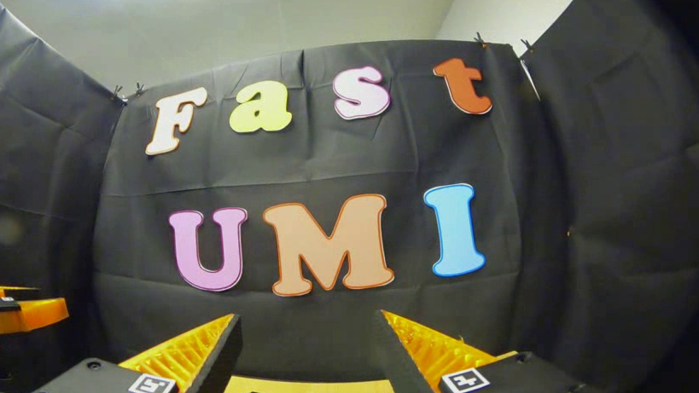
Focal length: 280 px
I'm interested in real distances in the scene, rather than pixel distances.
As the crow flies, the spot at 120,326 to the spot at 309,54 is 138 cm.
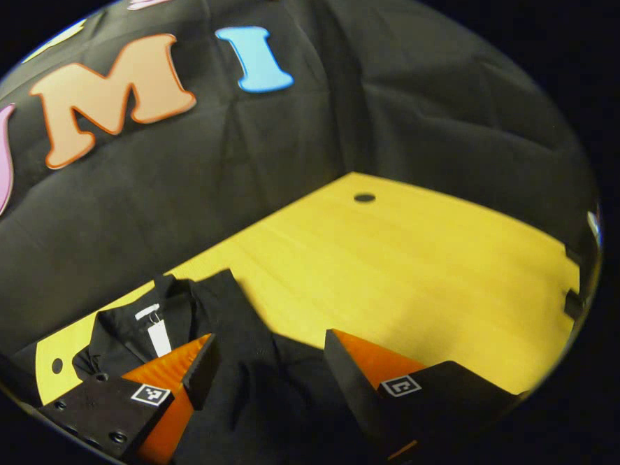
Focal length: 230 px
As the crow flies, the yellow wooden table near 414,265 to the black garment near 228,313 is 30 cm.
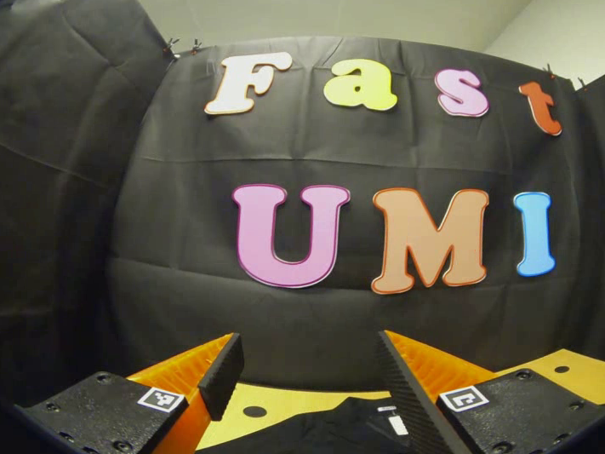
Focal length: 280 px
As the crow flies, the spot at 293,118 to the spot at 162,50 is 69 cm.
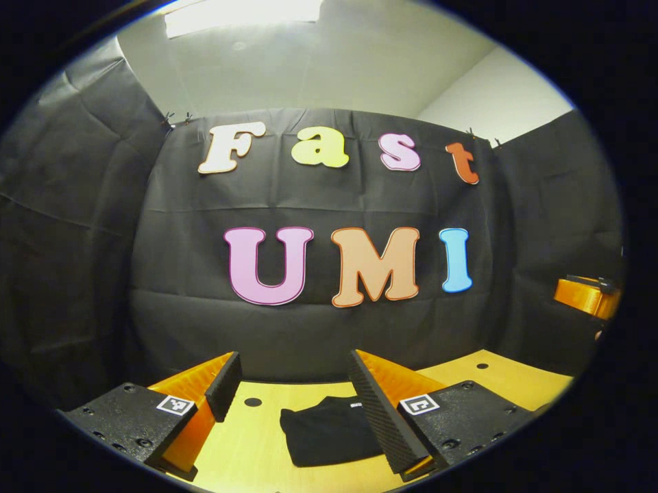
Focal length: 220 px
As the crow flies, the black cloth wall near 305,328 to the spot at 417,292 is 41 cm.
